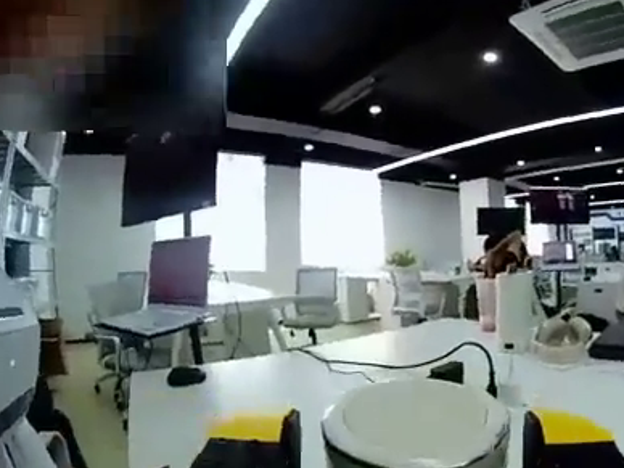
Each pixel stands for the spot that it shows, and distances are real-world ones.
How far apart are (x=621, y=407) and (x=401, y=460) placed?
56.5 cm

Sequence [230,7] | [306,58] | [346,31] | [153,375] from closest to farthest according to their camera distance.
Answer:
[153,375], [230,7], [346,31], [306,58]

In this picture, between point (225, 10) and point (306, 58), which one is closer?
point (225, 10)

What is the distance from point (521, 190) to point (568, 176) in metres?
1.00

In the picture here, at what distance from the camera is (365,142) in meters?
5.08

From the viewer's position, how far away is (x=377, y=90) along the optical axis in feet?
12.12

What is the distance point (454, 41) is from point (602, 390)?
10.018 feet

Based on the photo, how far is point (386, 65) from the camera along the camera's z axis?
10.227 ft

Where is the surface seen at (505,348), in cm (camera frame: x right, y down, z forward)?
(50.3, 30.6, 75.6)

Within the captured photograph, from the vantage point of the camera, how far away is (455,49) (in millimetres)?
2634

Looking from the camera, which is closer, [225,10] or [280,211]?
[225,10]

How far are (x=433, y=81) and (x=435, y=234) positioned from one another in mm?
3540

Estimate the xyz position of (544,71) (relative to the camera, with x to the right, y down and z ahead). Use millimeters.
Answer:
(2214, -1762, 2576)

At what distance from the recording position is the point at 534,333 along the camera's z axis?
2.411ft

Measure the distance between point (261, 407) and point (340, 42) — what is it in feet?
10.15

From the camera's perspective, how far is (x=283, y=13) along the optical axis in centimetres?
242.7

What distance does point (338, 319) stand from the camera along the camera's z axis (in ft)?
11.08

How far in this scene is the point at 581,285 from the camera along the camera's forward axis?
6.892 ft

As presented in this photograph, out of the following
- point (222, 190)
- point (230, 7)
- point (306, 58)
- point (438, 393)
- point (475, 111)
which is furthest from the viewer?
point (222, 190)

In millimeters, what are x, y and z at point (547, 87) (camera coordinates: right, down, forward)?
(2455, -1726, 2834)

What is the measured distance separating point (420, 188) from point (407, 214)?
0.62m

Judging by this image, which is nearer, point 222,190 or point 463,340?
point 463,340

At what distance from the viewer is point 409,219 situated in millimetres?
6117
